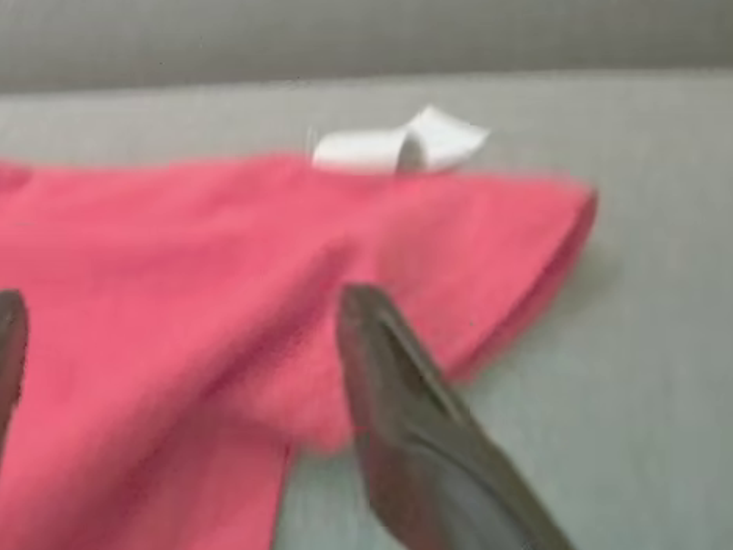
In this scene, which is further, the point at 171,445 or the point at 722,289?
the point at 722,289

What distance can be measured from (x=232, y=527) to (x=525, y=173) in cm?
14.3

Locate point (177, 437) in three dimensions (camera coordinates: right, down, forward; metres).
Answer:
(-0.044, 0.039, 0.179)

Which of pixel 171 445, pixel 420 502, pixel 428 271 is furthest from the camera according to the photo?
pixel 428 271

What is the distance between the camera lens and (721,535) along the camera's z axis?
0.179 meters

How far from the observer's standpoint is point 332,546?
17.0cm

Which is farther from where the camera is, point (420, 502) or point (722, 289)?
point (722, 289)

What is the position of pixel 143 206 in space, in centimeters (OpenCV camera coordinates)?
(-6.6, -2.1, 22.5)

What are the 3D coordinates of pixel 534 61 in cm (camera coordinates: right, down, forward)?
(8.8, -11.5, 44.7)

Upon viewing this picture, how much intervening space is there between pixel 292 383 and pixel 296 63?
0.963ft

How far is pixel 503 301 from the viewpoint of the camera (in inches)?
8.13

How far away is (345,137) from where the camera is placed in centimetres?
24.7

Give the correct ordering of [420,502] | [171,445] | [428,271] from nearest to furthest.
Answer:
1. [420,502]
2. [171,445]
3. [428,271]

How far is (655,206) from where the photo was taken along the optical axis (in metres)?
0.245

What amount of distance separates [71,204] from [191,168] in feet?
0.129

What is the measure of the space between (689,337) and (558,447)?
4.8 cm

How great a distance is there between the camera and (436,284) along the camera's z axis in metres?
0.203

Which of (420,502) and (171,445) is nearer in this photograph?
(420,502)

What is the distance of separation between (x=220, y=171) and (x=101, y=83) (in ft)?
0.822

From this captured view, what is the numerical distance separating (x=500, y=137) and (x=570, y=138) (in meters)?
0.021

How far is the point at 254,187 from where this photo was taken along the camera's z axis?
22.9 centimetres

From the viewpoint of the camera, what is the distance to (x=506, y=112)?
0.285m

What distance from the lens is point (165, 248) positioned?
0.660 ft
